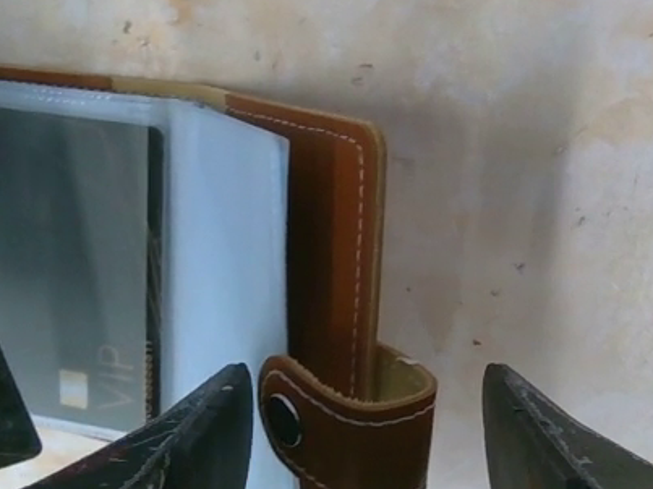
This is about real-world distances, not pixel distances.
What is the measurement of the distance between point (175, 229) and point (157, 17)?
0.174 ft

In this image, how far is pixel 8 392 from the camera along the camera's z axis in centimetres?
16.6

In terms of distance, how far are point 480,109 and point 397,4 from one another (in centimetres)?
3.1

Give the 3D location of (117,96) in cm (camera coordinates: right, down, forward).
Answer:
(-5.1, -3.6, 17.8)

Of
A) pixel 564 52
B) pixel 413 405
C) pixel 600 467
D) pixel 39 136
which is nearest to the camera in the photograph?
pixel 600 467

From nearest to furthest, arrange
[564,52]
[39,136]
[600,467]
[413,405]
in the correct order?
[600,467] → [413,405] → [564,52] → [39,136]

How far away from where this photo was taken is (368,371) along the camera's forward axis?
4.98 inches

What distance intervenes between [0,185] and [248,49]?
0.07 metres

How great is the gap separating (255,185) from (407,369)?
45mm

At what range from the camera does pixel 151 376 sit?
0.631 feet

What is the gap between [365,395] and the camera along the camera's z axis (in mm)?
126

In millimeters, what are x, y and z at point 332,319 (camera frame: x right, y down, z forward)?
(1, 14, 129)

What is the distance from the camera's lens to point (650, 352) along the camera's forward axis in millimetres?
162

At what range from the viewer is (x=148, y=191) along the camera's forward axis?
180 mm

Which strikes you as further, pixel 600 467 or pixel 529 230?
pixel 529 230

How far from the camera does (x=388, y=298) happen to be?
0.586ft

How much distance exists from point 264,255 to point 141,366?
75mm

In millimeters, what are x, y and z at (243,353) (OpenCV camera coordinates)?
(-17, 23, 150)

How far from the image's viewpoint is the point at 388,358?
12.8 centimetres

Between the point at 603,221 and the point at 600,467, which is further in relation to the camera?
the point at 603,221

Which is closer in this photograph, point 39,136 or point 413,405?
point 413,405

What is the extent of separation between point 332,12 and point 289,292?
72 millimetres

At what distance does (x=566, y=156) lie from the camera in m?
0.16
